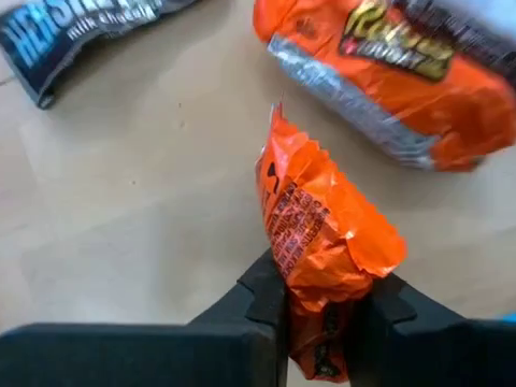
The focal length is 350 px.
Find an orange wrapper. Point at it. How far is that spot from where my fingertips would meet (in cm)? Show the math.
Where the fingertips would meet: pixel (314, 257), depth ≈ 11.0 cm
Orange wrapper: pixel (338, 245), depth ≈ 7.0 cm
Ahead = object depth - fingertip depth = 7.0 - 11.0 = -4.0 cm
Right of the fingertips ≈ 0.1 cm
Down from the fingertips ≈ -0.9 cm
Total distance = √(ahead² + right² + down²) = √((-4.0)² + 0.1² + (-0.9)²) = 4.1 cm
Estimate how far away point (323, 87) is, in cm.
10.2
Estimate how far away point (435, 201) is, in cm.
11.4
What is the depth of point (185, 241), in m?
0.121
